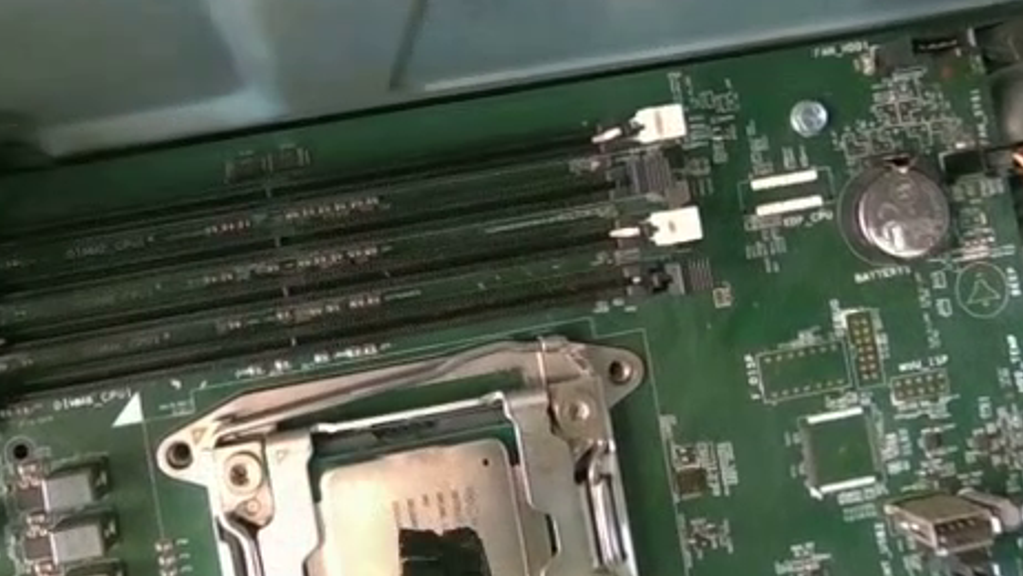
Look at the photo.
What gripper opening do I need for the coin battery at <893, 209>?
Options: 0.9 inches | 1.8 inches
0.9 inches
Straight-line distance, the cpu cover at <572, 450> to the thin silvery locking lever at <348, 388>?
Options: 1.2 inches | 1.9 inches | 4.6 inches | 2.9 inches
1.9 inches
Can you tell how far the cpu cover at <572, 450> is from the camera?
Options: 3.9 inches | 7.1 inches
7.1 inches
